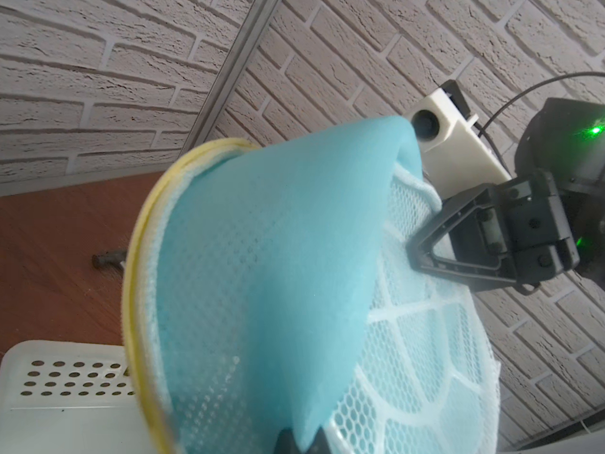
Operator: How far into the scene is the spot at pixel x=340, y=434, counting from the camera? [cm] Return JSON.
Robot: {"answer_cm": 9.5}
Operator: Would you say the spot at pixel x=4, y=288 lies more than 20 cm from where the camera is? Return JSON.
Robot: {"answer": true}
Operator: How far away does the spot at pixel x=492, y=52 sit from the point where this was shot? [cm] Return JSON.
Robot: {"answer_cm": 56.3}
